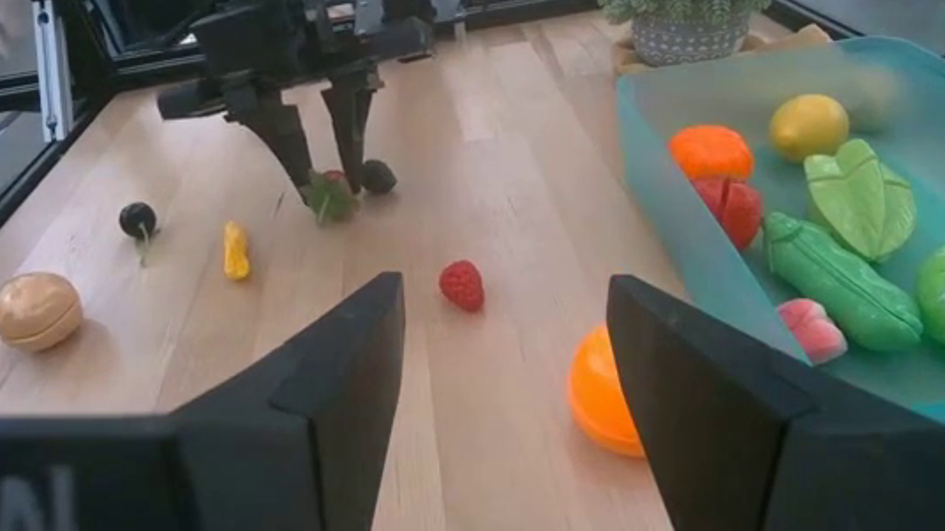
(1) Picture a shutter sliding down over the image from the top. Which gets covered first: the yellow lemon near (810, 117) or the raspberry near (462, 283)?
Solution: the yellow lemon
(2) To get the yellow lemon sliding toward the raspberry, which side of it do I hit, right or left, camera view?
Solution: right
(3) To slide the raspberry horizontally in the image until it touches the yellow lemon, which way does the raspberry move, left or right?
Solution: right
